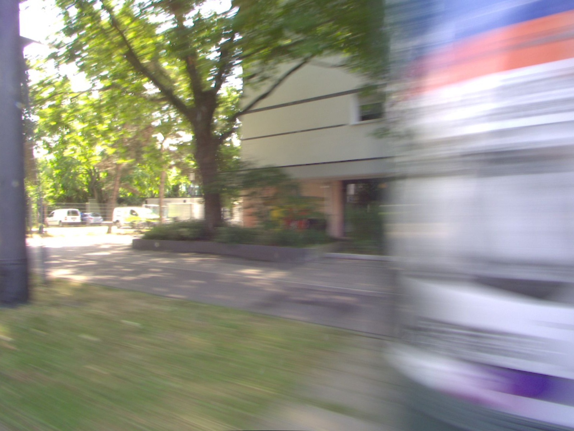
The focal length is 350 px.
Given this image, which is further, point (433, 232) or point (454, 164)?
point (433, 232)

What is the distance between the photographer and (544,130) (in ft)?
5.38

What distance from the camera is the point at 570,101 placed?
1.60m

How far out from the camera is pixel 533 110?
166cm

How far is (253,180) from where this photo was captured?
9.39 m

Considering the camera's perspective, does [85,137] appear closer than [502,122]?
No

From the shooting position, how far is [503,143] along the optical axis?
5.71 ft

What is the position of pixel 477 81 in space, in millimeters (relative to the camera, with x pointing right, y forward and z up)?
(921, 1785, 622)

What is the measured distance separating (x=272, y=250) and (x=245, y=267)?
137 centimetres

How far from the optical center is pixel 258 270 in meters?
7.70

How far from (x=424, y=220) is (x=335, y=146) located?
46.2 ft

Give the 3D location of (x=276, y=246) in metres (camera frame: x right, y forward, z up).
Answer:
(-0.28, 9.16, -0.79)

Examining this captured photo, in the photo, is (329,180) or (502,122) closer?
(502,122)

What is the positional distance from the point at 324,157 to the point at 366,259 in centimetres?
791

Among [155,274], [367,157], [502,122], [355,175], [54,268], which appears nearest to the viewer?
[502,122]

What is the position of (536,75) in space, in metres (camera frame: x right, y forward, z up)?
(1.07, 1.60, 0.58)

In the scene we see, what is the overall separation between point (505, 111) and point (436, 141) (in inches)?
14.2

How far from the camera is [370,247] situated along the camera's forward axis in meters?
9.32

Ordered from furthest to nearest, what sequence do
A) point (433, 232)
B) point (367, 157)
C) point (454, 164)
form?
point (367, 157), point (433, 232), point (454, 164)

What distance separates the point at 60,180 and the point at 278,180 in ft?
149

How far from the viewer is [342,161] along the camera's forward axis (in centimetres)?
1569

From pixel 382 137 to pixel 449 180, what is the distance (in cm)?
788

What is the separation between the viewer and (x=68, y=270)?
7.83 metres
